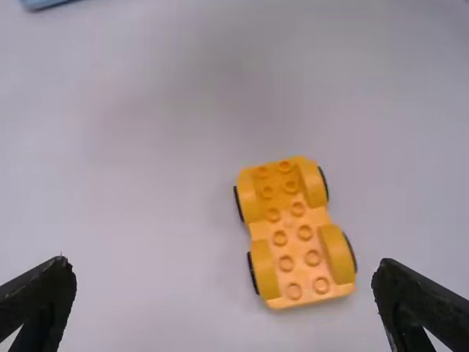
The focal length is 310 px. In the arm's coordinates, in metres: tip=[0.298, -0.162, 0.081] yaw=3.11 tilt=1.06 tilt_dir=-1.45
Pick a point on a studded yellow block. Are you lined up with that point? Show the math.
Studded yellow block: pixel (301, 256)
Where the gripper would land if lowered straight down: (272, 320)
Offset right in the image ≈ 0.024 m
Offset up in the image ≈ 0.033 m
Image right, in the arm's axes = (cos(yaw), sin(yaw)) = (cos(3.11), sin(3.11)) = (-1.000, 0.032)
Image up, in the arm's axes = (-sin(yaw), cos(yaw)) = (-0.032, -1.000)
Move = offset right · image right + offset up · image up = 0.024 · (-1.000, 0.032) + 0.033 · (-0.032, -1.000) = (-0.025, -0.032) m
Goal = tip + move = (0.298, -0.162) + (-0.025, -0.032) = (0.273, -0.194) m
Length of the move = √((-0.025)² + (-0.032)²) = 0.041 m
Lined up (within 0.02 m)? 0.041 ≥ 0.02, so no
